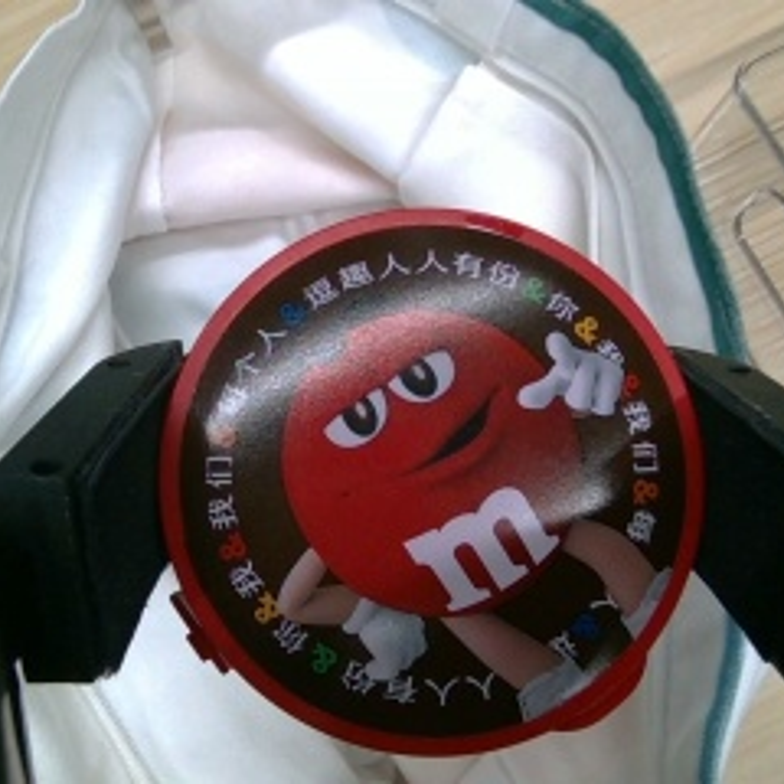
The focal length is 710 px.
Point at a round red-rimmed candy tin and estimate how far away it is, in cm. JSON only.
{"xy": [432, 442], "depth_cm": 8.1}
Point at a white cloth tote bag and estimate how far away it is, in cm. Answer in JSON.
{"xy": [200, 135], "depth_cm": 26.7}
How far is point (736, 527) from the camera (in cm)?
8.3
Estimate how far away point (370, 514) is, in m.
0.081
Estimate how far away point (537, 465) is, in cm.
8.2
